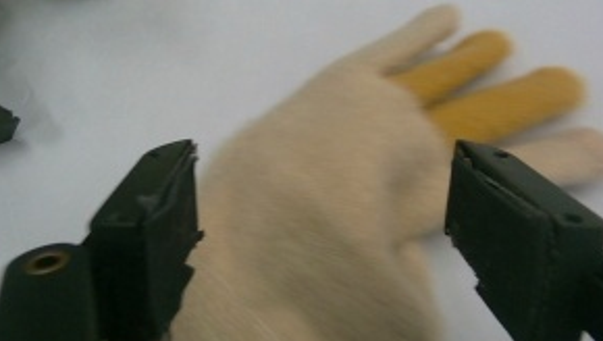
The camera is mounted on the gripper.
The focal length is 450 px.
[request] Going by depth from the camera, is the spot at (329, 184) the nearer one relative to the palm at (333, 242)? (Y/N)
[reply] N
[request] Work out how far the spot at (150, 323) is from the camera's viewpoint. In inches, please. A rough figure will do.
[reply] about 3 inches
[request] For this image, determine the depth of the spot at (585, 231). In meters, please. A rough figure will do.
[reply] about 0.07 meters
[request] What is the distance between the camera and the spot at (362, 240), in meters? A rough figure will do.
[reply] about 0.12 meters
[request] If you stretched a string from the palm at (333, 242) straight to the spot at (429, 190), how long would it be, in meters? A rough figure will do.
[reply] about 0.04 meters
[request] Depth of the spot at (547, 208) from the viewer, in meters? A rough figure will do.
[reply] about 0.07 meters
